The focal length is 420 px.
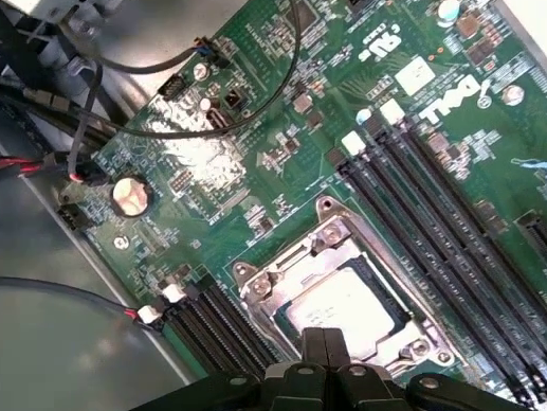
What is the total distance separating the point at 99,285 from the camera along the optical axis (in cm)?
22.5

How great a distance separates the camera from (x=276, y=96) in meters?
0.18

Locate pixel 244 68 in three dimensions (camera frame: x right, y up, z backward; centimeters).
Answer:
(-1.3, 6.5, -20.1)

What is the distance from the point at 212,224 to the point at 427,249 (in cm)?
10.7

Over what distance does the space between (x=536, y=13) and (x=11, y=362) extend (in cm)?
24.6

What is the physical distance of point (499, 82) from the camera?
175mm

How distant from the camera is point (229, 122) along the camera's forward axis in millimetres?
196

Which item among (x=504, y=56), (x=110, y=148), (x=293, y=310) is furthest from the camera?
(x=110, y=148)

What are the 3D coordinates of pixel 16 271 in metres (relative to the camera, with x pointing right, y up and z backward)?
(-0.117, -0.030, -0.191)

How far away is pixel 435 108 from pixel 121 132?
156 millimetres

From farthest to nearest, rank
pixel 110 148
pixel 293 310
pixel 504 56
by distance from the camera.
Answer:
1. pixel 110 148
2. pixel 293 310
3. pixel 504 56

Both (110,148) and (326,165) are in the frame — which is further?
(110,148)

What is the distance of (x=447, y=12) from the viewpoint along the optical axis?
0.17 meters

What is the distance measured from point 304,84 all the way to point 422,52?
0.05m

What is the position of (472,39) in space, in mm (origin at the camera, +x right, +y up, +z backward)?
(84, 70, -175)

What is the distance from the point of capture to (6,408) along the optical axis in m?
0.15

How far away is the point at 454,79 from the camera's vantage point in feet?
0.59

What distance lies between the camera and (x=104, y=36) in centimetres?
23.2

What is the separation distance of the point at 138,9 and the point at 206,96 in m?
0.07

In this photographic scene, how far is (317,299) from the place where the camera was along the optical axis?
0.20 m

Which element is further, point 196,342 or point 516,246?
point 196,342

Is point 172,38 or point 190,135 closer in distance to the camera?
point 190,135

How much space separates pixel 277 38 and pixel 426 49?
0.07 metres
